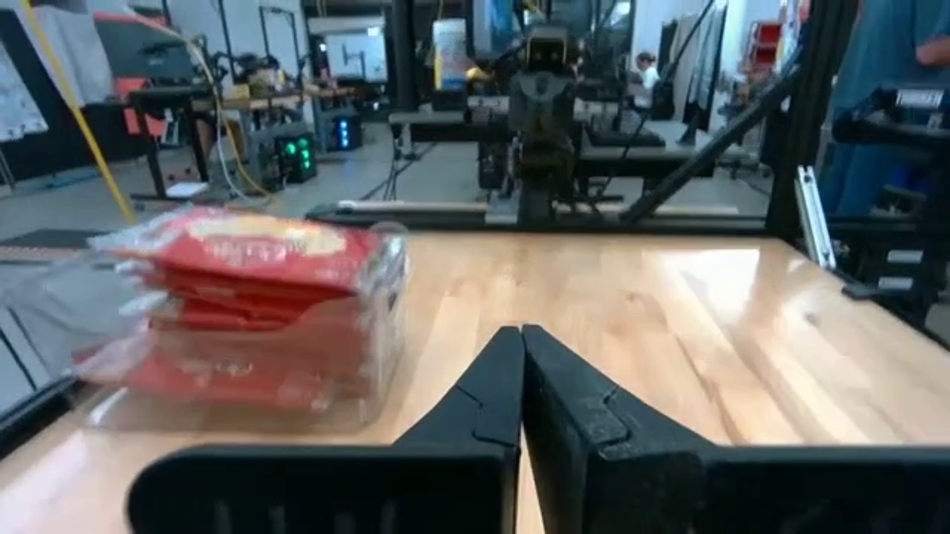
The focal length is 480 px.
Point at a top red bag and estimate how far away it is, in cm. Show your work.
Position in the image: (242, 246)
Opposite edges: (124, 231), (369, 269)
Apparent size = sqrt((369 - 124)**2 + (269 - 231)**2) = 248 px
True size ~ 16.7 cm
Distance = focal length * true size / apparent size = 480 * 16.7 / 248 = 32.3 cm
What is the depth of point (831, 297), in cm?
53.0
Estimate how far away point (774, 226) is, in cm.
70.9
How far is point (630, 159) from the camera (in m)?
1.024
